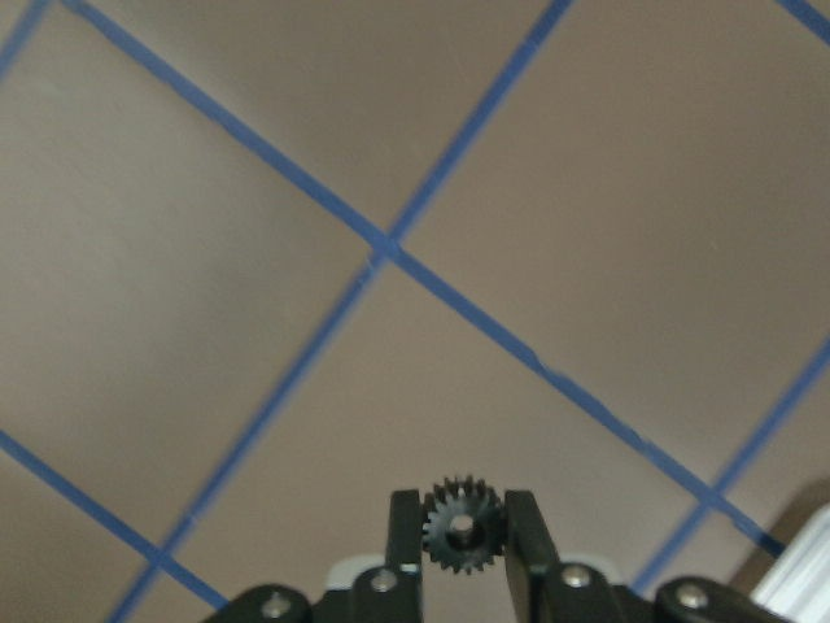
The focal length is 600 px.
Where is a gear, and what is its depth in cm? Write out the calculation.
Location: (462, 509)
Endpoints: (464, 479), (464, 570)
Size in the image = 570 − 479 = 91 px
Physical size ≈ 2.1 cm
Depth = focal length × physical size / size in the image = 600 × 2.1 / 91 = 13.8 cm
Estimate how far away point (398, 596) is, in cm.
10.8
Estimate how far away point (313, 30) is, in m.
0.338
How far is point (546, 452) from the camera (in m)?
0.356
